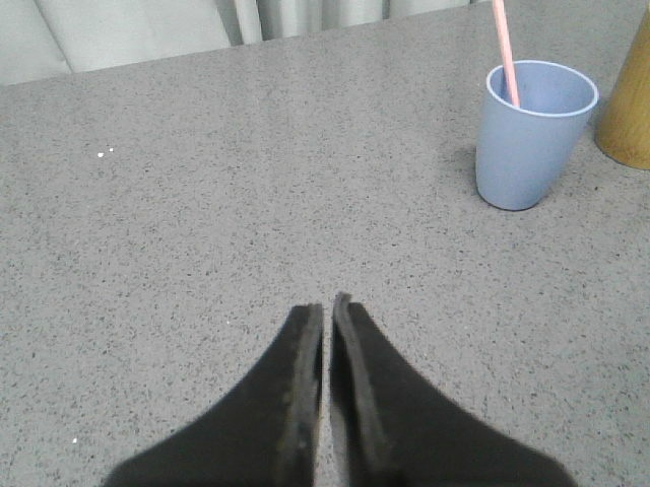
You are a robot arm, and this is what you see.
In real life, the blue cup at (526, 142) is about 11.8 centimeters long.
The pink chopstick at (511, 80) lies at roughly 39.0 centimeters from the camera.
